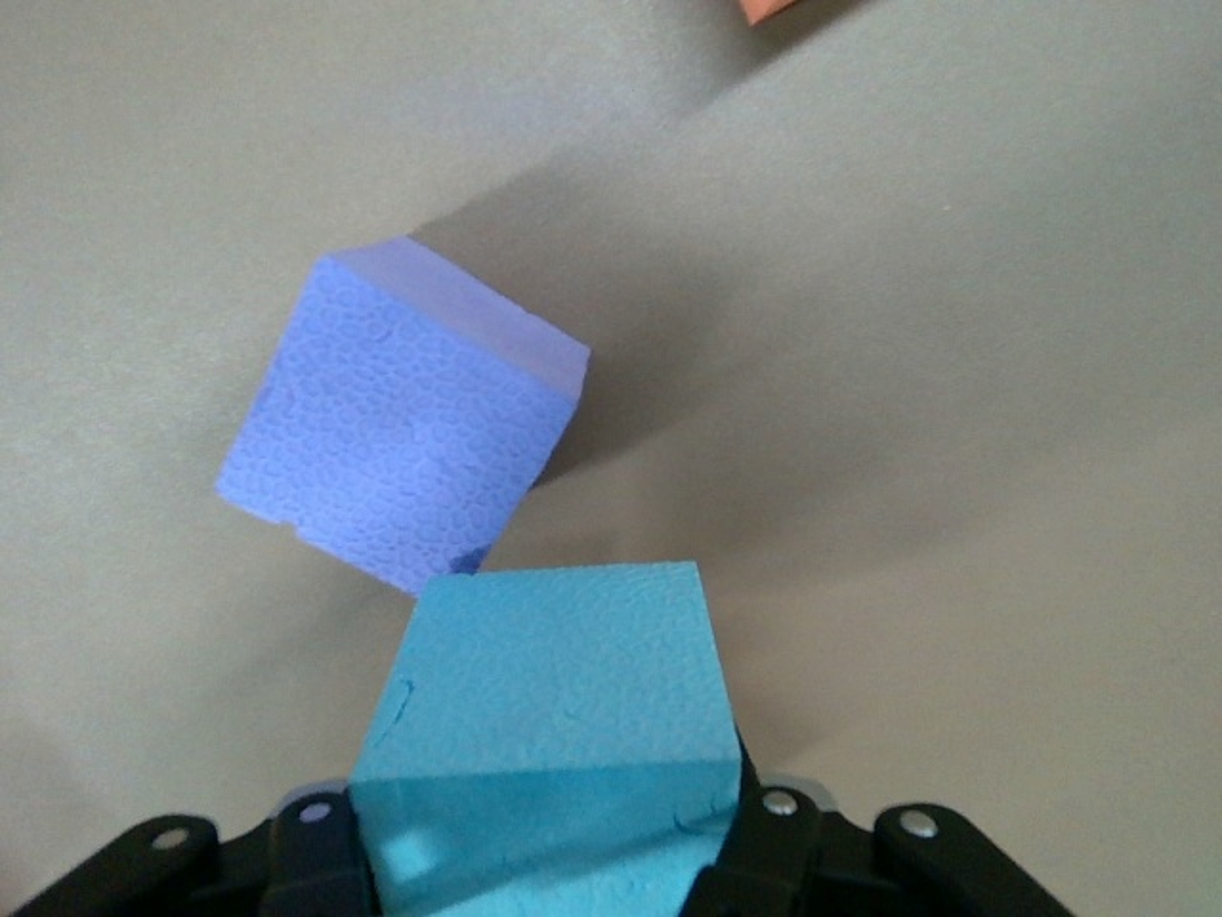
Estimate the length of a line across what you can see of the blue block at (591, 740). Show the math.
Physical size: about 5.8 cm
Endpoints: (365, 740), (736, 740)
Apparent size = 736 - 365 = 371 px
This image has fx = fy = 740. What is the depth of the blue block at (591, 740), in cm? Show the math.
Depth = focal length * physical size / apparent size = 740 * 5.8 / 371 = 11.6 cm
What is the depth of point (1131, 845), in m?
0.272
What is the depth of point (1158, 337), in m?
0.199
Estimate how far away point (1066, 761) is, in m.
0.258
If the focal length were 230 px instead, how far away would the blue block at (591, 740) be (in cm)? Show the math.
Depth = focal length * physical size / apparent size = 230 * 5.8 / 371 = 3.6 cm
